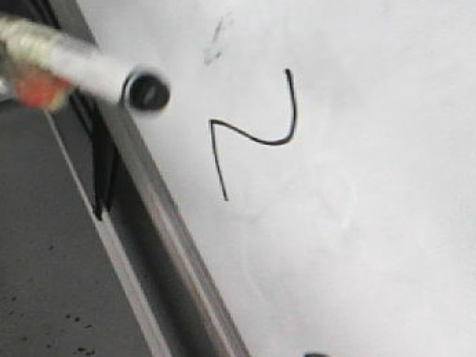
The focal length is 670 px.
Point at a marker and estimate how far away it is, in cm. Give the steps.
Location: (76, 61)
Endpoints: (60, 75), (76, 39)
Apparent size = sqrt((76 - 60)^2 + (75 - 39)^2) = 39 px
True size ≈ 1.3 cm
Distance from the camera = focal length * true size / apparent size = 670 * 1.3 / 39 = 22.3 cm
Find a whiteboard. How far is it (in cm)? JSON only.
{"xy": [425, 240], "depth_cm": 29.2}
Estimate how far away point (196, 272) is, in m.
0.391
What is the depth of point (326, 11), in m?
0.317
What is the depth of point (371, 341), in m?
0.316
